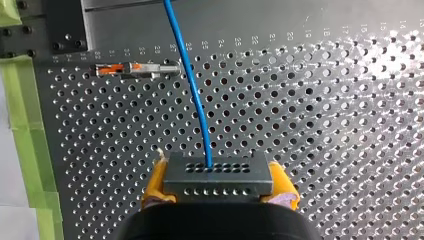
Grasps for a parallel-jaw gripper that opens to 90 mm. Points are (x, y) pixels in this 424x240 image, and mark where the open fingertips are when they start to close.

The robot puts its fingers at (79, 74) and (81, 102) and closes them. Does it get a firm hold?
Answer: No

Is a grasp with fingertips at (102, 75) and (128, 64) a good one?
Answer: No

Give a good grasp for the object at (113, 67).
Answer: [[127, 50], [132, 87]]

